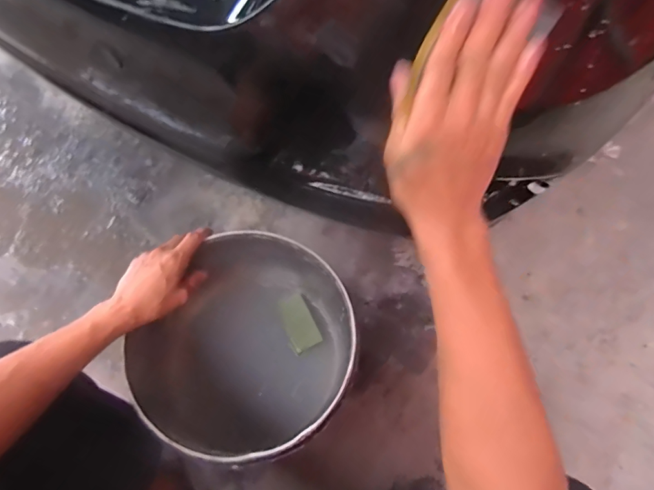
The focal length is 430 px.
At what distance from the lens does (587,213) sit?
110.7 cm

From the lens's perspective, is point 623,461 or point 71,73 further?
point 71,73

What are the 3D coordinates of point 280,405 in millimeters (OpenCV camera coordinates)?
(-75, 260, 692)

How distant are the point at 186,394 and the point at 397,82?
55.4 centimetres

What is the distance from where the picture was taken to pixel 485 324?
0.340 meters

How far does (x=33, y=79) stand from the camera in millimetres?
1142

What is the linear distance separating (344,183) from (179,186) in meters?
0.587

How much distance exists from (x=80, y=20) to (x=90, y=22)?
0.022 meters

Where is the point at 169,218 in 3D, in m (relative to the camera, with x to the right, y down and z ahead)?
(-0.369, -0.061, 1.007)

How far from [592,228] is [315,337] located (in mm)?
799

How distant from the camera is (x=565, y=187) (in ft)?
3.790

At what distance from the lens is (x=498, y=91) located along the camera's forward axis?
1.058 ft

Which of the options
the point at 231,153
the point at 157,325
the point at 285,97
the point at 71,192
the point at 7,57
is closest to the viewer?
the point at 285,97

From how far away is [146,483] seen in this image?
0.602 meters

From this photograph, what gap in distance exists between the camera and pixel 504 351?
0.331 metres

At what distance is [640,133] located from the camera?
118.6cm

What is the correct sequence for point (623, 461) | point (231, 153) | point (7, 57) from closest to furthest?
point (231, 153) → point (623, 461) → point (7, 57)

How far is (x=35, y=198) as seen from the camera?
1.010 m

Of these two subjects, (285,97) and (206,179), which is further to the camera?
(206,179)

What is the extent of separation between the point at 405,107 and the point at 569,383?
828 millimetres

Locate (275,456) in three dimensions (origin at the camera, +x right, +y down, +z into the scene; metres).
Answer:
(-0.062, 0.254, 0.514)

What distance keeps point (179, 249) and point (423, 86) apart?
387 millimetres

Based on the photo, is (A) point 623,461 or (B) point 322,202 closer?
(B) point 322,202
